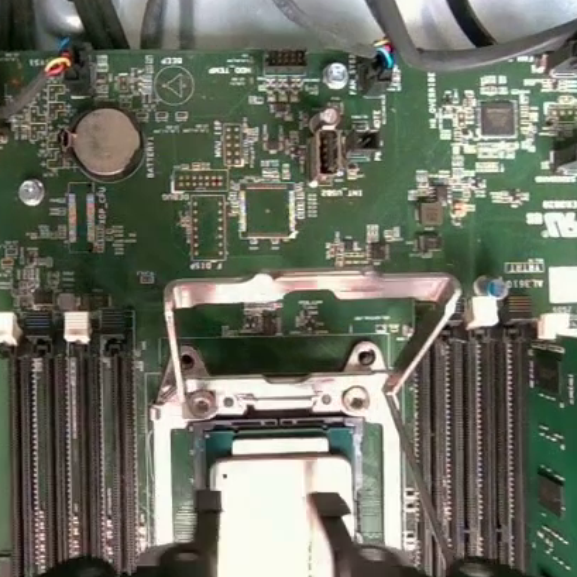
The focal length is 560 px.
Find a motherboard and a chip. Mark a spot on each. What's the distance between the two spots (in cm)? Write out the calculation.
Motherboard: pixel (244, 243), depth ≈ 17.3 cm
Chip: pixel (498, 114), depth ≈ 17.6 cm
Gap across the image ≈ 9.1 cm
Depth gap = 17.6 − 17.3 = 0.3 cm
Straight-line distance = √(gap across the image² + depth gap²) = √(9.1² + 0.3²) = 9.1 cm
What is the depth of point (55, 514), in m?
0.168
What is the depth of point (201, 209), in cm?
17.3
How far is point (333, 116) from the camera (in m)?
0.164
